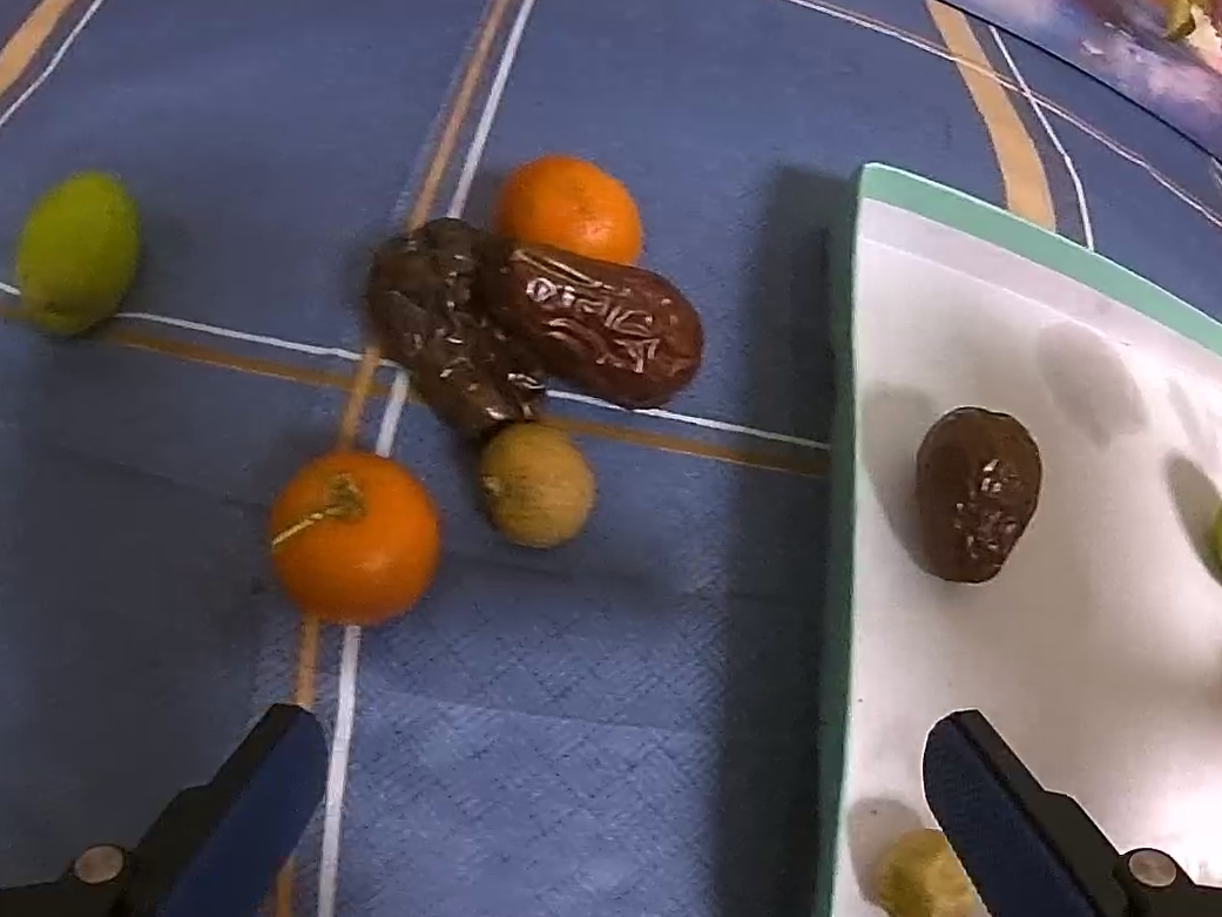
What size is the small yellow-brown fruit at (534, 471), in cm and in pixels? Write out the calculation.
Real span ≈ 2.6 cm
Endpoints: (523, 422), (551, 546)
Span in pixels = √((551 - 523)² + (546 - 422)²) = 127 px
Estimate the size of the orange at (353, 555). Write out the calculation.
Real span ≈ 3.3 cm
Endpoints: (353, 451), (353, 624)
Span in pixels = 624 - 451 = 173 px
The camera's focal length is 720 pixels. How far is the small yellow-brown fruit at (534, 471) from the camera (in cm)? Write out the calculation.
Distance = focal length × real span / span in pixels = 720 × 2.6 / 127 = 14.7 cm
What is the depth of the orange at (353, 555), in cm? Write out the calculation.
Distance = focal length × real span / span in pixels = 720 × 3.3 / 173 = 13.7 cm
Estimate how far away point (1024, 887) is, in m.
0.069
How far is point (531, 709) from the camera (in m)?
0.147
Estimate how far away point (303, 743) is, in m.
0.096
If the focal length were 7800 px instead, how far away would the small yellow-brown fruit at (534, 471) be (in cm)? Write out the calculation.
Distance = focal length × real span / span in pixels = 7800 × 2.6 / 127 = 159.7 cm
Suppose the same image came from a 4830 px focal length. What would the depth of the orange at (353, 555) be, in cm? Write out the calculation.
Distance = focal length × real span / span in pixels = 4830 × 3.3 / 173 = 92.1 cm
